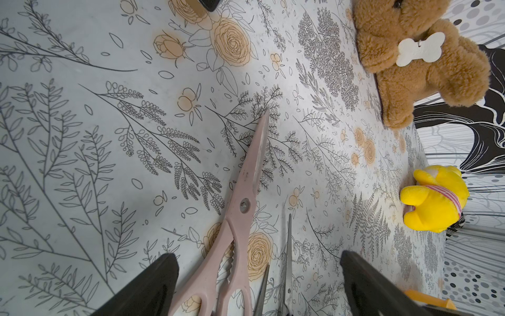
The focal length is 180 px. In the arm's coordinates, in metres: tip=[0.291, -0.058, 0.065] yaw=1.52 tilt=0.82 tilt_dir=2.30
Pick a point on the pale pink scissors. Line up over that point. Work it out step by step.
Pale pink scissors: pixel (235, 226)
Spot straight below the gripper: (214, 233)
Gap right in the picture ≈ 0.016 m
Gap up in the picture ≈ 0.003 m
Picture right, in the arm's axes = (cos(yaw), sin(yaw)) = (cos(1.52), sin(1.52)) = (0.051, 0.999)
Picture up, in the arm's axes = (-sin(yaw), cos(yaw)) = (-0.999, 0.051)
Move = gap right * picture right + gap up * picture up = 0.016 * (0.051, 0.999) + 0.003 * (-0.999, 0.051) = (-0.002, 0.016) m
Target = tip + move = (0.291, -0.058) + (-0.002, 0.016) = (0.289, -0.042) m
Distance to move = sqrt((-0.002)^2 + 0.016^2) = 0.016 m
Already lined up (within 0.02 m)? 0.016 < 0.02, so yes
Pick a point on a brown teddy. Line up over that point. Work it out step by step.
Brown teddy: pixel (390, 21)
Spot straight below the gripper: (214, 233)
Gap right in the picture ≈ 0.246 m
Gap up in the picture ≈ 0.247 m
Picture right, in the arm's axes = (cos(yaw), sin(yaw)) = (cos(1.52), sin(1.52)) = (0.051, 0.999)
Picture up, in the arm's axes = (-sin(yaw), cos(yaw)) = (-0.999, 0.051)
Move = gap right * picture right + gap up * picture up = 0.246 * (0.051, 0.999) + 0.247 * (-0.999, 0.051) = (-0.234, 0.258) m
Target = tip + move = (0.291, -0.058) + (-0.234, 0.258) = (0.057, 0.200) m
Distance to move = sqrt((-0.234)^2 + 0.258^2) = 0.348 m
Already lined up (within 0.02 m)? 0.348 >= 0.02, so no
